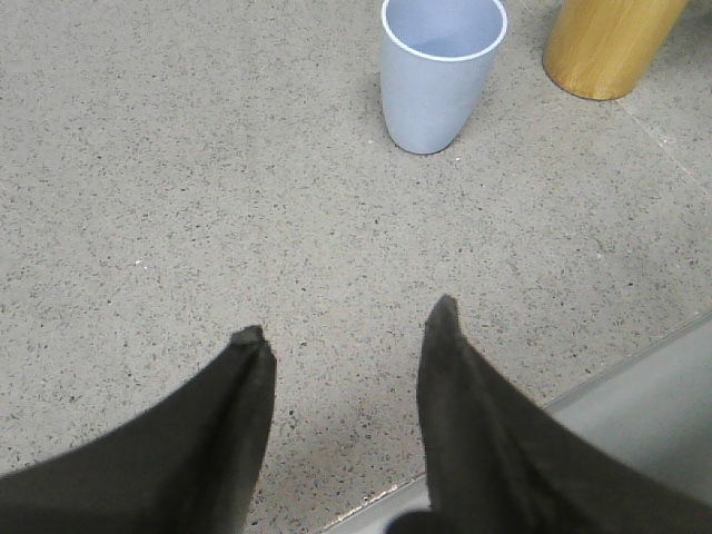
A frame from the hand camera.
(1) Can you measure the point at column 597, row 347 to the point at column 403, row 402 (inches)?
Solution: Just about 5.1 inches.
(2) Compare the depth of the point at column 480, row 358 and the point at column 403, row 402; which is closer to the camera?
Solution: Closer: the point at column 480, row 358
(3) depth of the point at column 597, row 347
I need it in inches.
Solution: Looks like 13.7 inches.
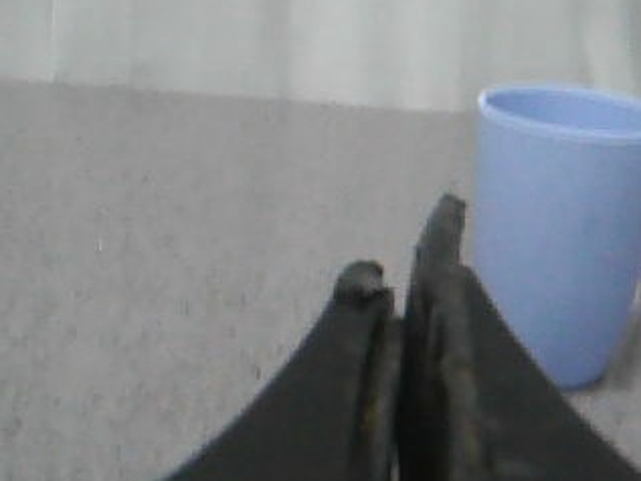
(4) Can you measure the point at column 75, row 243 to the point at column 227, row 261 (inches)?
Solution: Just about 3.0 inches.
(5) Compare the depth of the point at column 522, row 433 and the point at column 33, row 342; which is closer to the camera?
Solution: Closer: the point at column 522, row 433
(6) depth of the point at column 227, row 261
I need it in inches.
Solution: Looks like 19.6 inches.
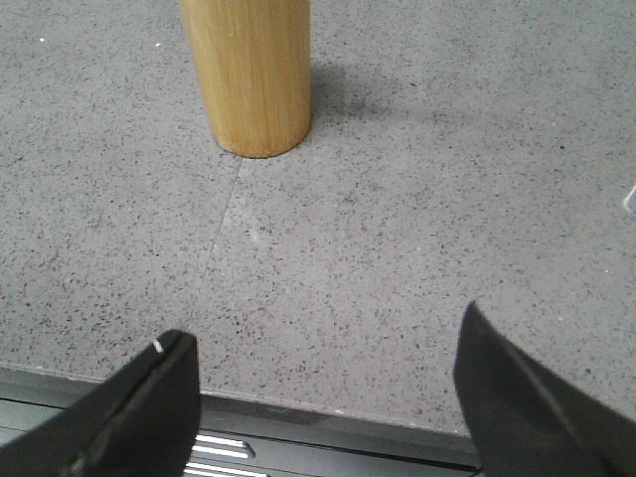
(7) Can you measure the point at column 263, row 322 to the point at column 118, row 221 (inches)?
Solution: Just about 5.1 inches.
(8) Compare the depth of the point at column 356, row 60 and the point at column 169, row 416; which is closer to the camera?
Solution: Closer: the point at column 169, row 416
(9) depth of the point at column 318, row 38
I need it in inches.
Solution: Looks like 17.8 inches.
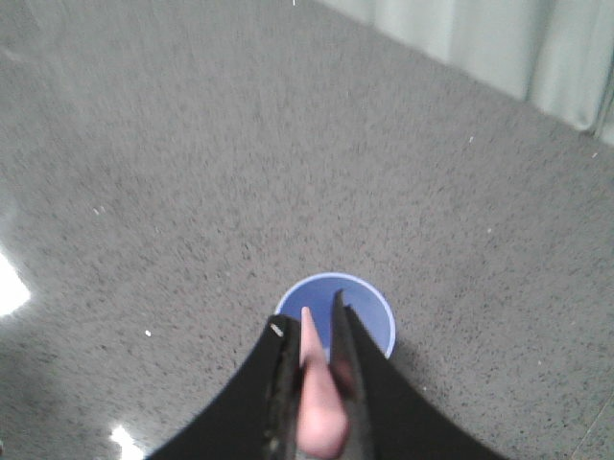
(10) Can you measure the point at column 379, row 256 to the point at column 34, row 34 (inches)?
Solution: Just about 24.1 inches.
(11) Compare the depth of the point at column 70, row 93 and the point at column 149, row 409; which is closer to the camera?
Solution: Closer: the point at column 149, row 409
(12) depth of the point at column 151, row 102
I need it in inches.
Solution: Looks like 23.8 inches.
